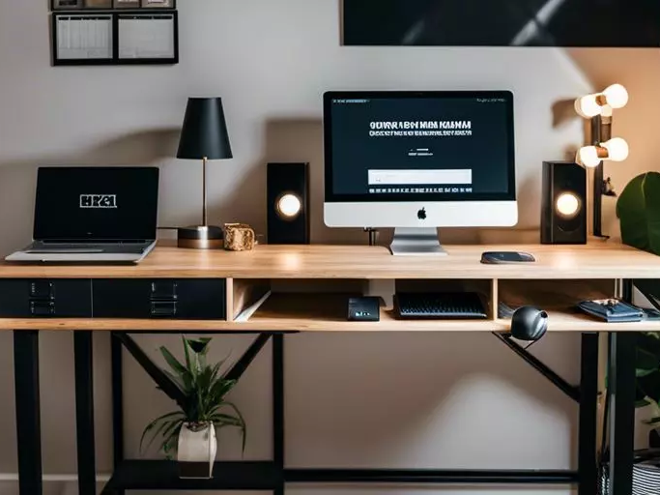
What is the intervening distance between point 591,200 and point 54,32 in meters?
1.79

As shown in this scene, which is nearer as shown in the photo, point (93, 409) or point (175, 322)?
point (175, 322)

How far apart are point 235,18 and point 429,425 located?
1.47 meters

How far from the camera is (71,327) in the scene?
2.45 metres

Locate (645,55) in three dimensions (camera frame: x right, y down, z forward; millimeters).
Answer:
(997, -605, 3000)

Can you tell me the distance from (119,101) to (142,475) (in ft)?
3.95

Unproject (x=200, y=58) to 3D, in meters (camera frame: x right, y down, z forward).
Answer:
(-0.41, -0.60, 3.03)

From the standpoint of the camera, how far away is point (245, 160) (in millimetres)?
3060

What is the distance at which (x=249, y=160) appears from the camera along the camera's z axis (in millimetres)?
3060

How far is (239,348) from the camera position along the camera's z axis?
3153 mm

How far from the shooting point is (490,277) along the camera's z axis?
239cm

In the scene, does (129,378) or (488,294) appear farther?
(129,378)

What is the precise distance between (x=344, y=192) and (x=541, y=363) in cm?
85

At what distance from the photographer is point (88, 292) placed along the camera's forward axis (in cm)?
246

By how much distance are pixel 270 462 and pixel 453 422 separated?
63 cm

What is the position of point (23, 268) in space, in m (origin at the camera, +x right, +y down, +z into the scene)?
(-0.80, 0.05, 2.47)

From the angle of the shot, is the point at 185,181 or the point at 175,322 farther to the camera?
the point at 185,181

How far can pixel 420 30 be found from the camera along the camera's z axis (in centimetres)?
299

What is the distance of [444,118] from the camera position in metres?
2.78

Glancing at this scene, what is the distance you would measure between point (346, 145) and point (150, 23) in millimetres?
771

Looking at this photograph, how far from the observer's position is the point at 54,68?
9.99 ft
